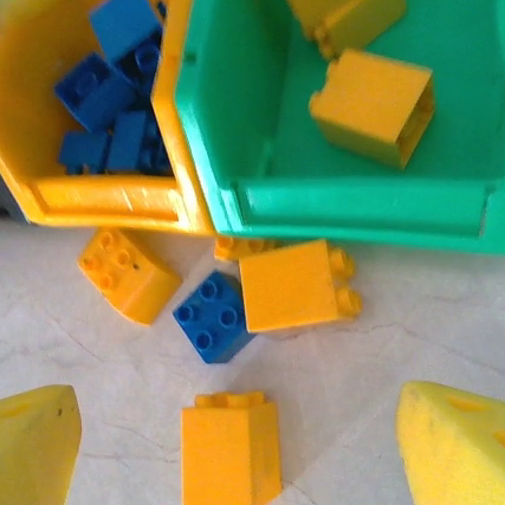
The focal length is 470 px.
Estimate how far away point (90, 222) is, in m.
0.237
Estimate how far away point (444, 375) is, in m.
0.183
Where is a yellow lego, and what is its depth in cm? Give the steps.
Pixel: (231, 453)
Edge pixels: (181, 455), (280, 451)
Apparent size = √((280 - 181)² + (455 - 451)²) = 99 px
Physical size ≈ 4.2 cm
Distance from the camera = focal length · physical size / apparent size = 470 · 4.2 / 99 = 19.9 cm
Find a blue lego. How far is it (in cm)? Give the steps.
Pixel: (212, 316)
Edge pixels: (198, 287), (239, 349)
Apparent size = √((239 - 198)² + (349 - 287)²) = 74 px
Physical size ≈ 3.4 cm
Distance from the camera = focal length · physical size / apparent size = 470 · 3.4 / 74 = 21.6 cm
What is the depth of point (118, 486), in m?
0.237
